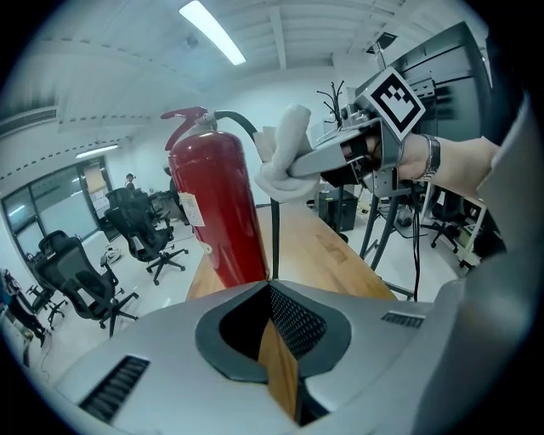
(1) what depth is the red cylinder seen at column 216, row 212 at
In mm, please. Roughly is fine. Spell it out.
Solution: One hundred seventy-nine millimetres
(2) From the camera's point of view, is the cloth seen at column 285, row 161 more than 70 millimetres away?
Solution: Yep
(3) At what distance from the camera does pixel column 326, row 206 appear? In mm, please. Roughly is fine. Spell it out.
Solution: One thousand five hundred sixty-five millimetres
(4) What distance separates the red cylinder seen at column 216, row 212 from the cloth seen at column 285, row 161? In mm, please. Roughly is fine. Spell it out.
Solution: One hundred eighteen millimetres
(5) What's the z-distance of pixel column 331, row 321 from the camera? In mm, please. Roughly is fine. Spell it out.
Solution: Forty-six millimetres
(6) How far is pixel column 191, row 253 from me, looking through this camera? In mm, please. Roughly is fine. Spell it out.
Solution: One thousand seven hundred thirty millimetres
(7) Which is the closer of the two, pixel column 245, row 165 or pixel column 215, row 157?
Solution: Pixel column 215, row 157
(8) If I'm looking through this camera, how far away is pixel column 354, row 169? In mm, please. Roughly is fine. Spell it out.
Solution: One hundred sixty-seven millimetres
